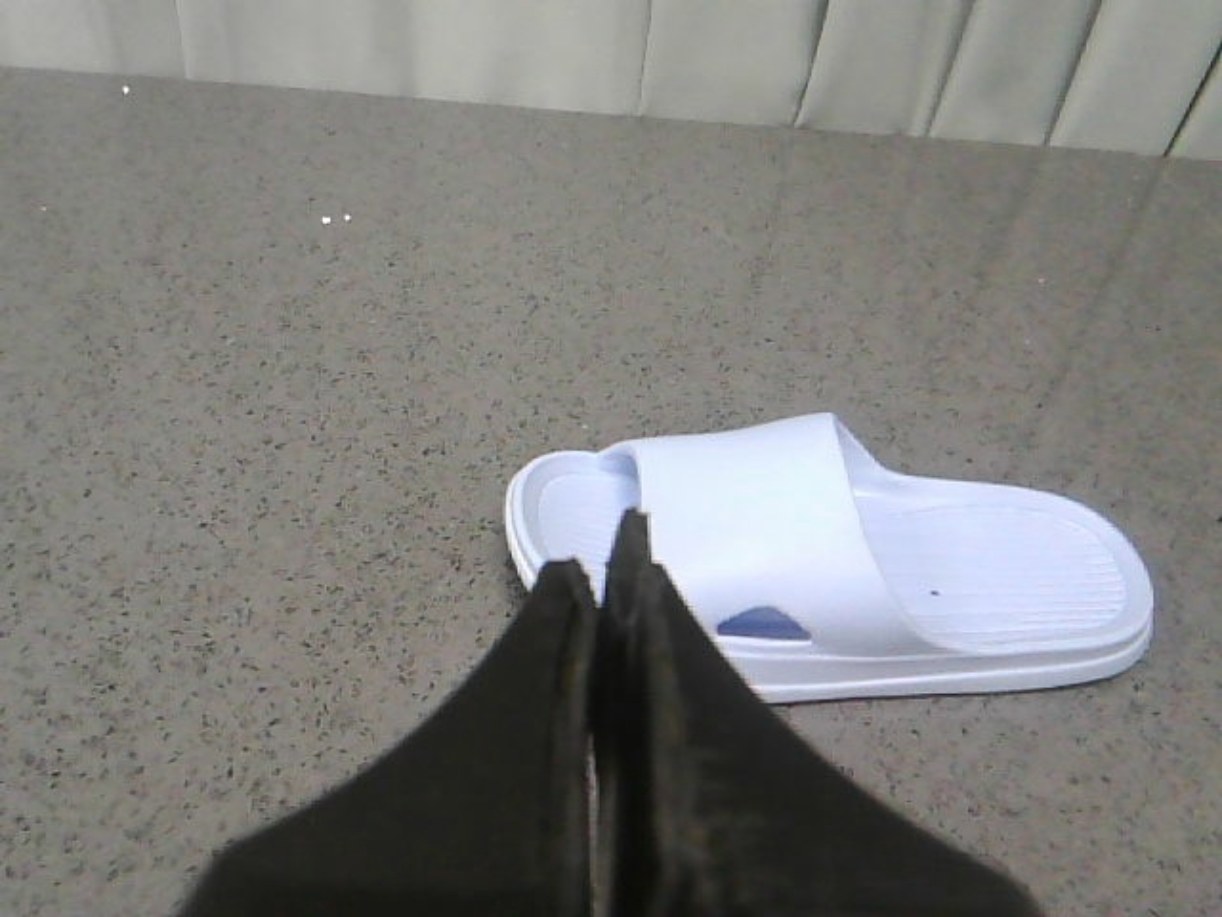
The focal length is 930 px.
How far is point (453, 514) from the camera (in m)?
0.37
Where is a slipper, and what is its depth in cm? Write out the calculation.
Location: (846, 577)
Endpoints: (822, 415), (836, 696)
Span in pixels = sqrt((836 - 822)^2 + (696 - 415)^2) = 281 px
Real span: about 9.8 cm
Distance = focal length * real span / span in pixels = 930 * 9.8 / 281 = 32.4 cm
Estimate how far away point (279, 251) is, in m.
0.51
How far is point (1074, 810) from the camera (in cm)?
30.0
